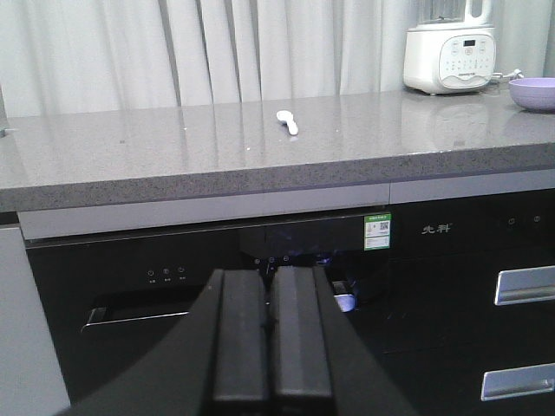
[request] How far is point (445, 250) from where the picture was taken, in millimeters? Number only.
[reply] 770
[request] Is the spoon at pixel (288, 121) at less than 2200 mm from the camera?
[reply] Yes
[request] Tell me how far it is between the spoon at pixel (288, 121) and the bowl at pixel (533, 92). Give it in millimeters. Number only.
[reply] 492
[request] Checking: how far is point (202, 172) from point (314, 347), in millimeters? Number only.
[reply] 597
[request] Now find how far point (445, 250) is from point (248, 311). Give it in millimeters. Number only.
[reply] 752
[request] Which sits closer to the camera, the bowl at pixel (533, 92) or point (527, 191), in this frame?
[reply] point (527, 191)
[request] So how far away from us is point (202, 172) in this picture, in millimeters? Number only.
[reply] 667
